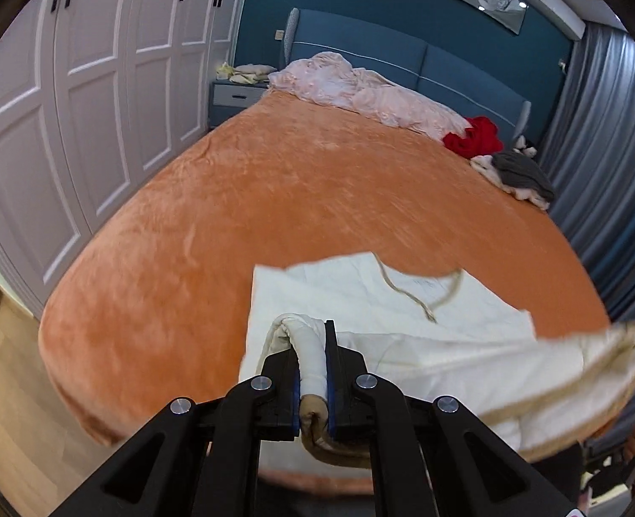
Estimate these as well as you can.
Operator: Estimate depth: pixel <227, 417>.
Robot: 2.4 in
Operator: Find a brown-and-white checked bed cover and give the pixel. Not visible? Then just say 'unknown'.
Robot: unknown
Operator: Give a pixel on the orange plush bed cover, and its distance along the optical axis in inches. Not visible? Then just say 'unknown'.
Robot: <272, 203>, 20.4 in
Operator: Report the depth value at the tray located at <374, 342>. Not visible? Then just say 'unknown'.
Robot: unknown
